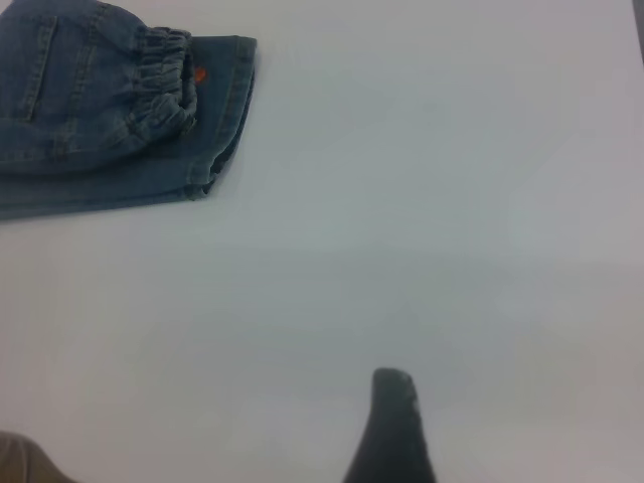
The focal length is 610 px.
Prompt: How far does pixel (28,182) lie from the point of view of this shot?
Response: Somewhere near 0.526 m.

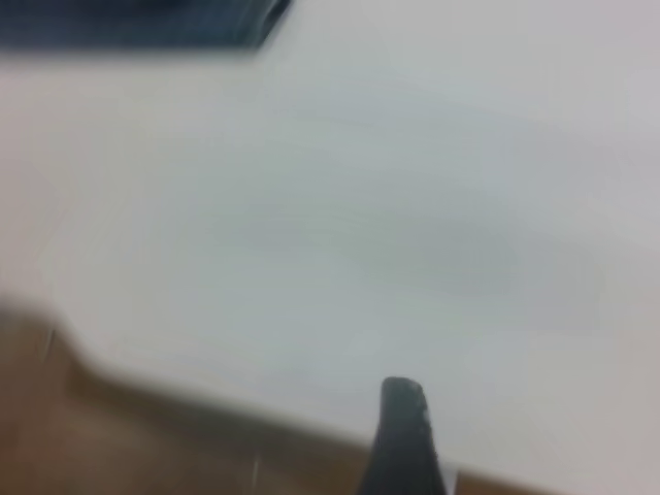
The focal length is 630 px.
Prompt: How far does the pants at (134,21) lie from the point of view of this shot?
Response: Somewhere near 0.489 m.

